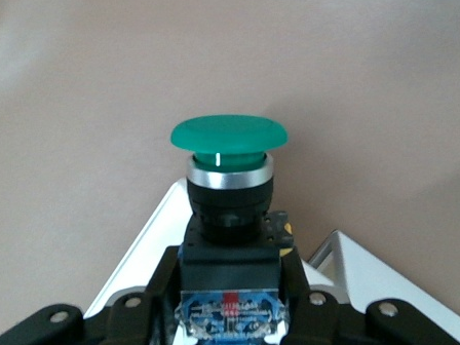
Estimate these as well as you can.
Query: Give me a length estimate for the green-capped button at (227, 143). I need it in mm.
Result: around 37 mm
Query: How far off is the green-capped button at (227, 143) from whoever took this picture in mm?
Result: That's 124 mm.
